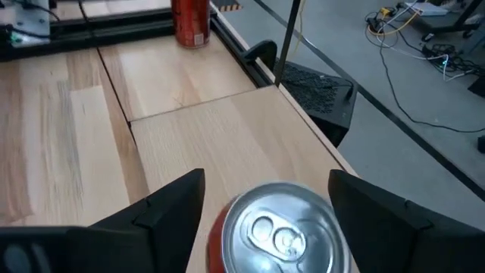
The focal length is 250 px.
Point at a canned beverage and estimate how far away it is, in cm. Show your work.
Pixel: (194, 25)
Edge pixels: (173, 24), (208, 24)
Span in the image = 208 - 173 = 35 px
Physical span ≈ 6.1 cm
Depth = focal length * physical span / span in the image = 250 * 6.1 / 35 = 43.6 cm
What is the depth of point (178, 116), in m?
0.29
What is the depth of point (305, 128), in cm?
30.1
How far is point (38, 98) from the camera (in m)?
0.35
